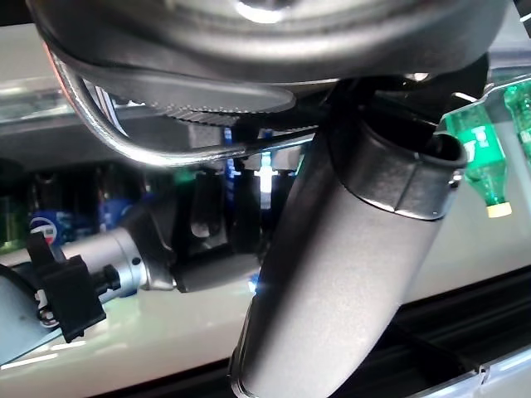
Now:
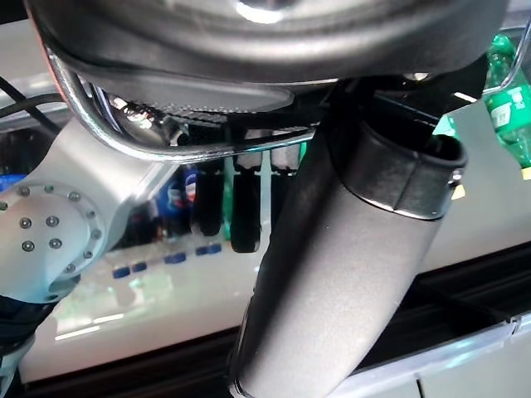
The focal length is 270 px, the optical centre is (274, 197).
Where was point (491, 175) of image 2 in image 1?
[459, 209]
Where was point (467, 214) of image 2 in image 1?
[436, 248]
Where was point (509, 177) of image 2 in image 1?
[475, 215]
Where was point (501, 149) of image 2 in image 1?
[467, 186]
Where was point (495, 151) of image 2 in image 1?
[462, 186]
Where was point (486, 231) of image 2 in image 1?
[455, 266]
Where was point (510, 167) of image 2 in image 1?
[476, 204]
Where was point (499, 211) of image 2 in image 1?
[467, 246]
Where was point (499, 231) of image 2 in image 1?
[467, 266]
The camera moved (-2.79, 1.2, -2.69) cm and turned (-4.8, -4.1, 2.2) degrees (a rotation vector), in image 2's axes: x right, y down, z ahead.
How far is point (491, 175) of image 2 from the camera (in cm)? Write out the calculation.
Match in image 1: (459, 209)
Lens distortion: small
Without the rotation = (459, 209) rotated by (4.8, 4.1, -2.2) degrees = (489, 179)
Shift in y = 179 - 175 = 4 px, too small to triangulate
Depth ≈ 65.7 cm
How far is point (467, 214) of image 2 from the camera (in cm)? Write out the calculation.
Match in image 1: (436, 248)
Lens distortion: small
Without the rotation = (436, 248) rotated by (4.8, 4.1, -2.2) degrees = (463, 220)
Shift in y = 220 - 214 = 6 px, too small to triangulate
Depth ≈ 65.1 cm
